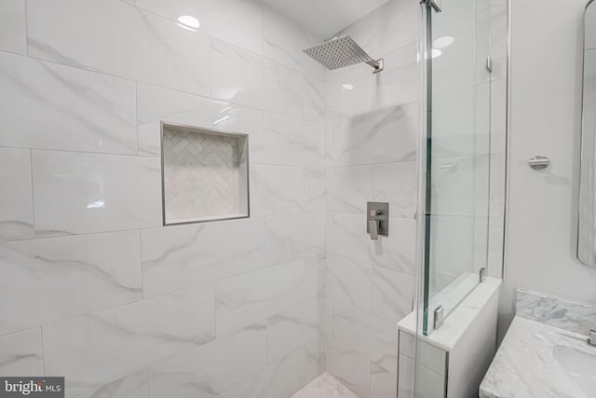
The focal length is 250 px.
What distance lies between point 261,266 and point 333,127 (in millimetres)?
992

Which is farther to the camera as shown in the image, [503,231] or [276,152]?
[276,152]

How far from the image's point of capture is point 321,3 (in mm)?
1349

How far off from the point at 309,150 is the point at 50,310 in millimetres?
1361

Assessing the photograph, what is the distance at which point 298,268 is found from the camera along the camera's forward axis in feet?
5.07

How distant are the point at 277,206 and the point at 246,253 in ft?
1.04

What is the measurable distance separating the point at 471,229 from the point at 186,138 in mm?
1302

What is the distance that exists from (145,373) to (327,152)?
1474 millimetres

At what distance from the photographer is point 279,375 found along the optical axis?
146cm

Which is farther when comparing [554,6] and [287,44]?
[287,44]

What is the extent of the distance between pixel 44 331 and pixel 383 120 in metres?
1.66

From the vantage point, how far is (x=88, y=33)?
33.6 inches

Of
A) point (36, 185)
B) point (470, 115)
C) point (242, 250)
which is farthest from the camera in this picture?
point (242, 250)

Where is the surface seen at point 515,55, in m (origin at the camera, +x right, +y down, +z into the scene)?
(0.91, -0.60, 1.03)

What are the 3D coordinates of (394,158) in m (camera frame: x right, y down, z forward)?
(0.52, -0.22, 1.33)

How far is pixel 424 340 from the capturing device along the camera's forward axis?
711 mm

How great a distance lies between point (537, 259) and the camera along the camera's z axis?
1.00 m

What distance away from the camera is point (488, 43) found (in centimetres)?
104

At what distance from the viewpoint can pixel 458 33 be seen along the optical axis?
816 millimetres

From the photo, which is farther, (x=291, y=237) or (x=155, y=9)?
(x=291, y=237)

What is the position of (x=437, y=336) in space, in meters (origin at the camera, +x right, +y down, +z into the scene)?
(0.40, 0.39, 0.70)

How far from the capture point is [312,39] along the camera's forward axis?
161 centimetres

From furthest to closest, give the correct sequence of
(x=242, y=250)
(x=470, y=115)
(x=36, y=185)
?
(x=242, y=250) > (x=470, y=115) > (x=36, y=185)
